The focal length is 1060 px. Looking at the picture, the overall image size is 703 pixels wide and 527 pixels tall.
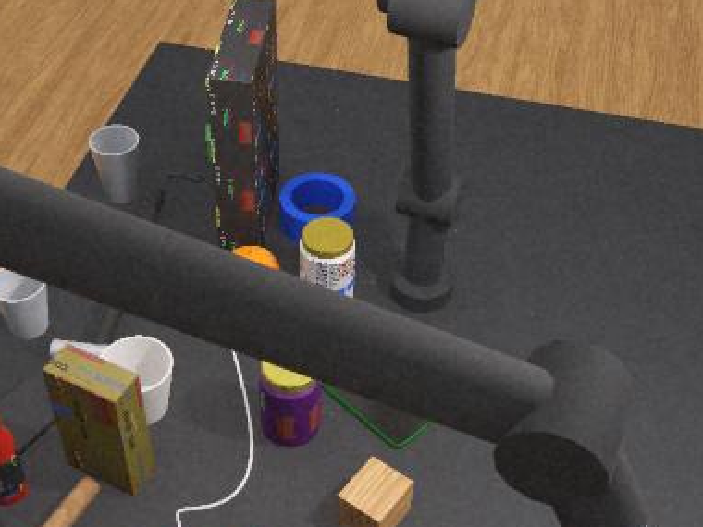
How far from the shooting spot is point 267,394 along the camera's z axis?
1199 millimetres

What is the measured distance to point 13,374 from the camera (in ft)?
4.351

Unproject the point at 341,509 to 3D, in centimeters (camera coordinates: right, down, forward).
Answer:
(-1.2, 27.1, 116.5)

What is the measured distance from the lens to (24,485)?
3.923 ft

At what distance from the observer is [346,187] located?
152.7cm

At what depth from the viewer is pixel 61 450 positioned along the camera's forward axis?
1.247m

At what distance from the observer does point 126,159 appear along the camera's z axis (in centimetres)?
149.9

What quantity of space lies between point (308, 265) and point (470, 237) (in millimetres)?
293

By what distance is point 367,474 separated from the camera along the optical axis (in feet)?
3.846

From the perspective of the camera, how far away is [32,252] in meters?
0.551

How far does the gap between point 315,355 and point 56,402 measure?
2.129ft

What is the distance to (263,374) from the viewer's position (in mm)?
1190

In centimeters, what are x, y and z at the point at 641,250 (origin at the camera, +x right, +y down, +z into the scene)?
(41.4, -1.8, 152.4)

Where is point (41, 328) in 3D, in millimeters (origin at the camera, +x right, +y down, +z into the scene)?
(-398, 83, 1366)
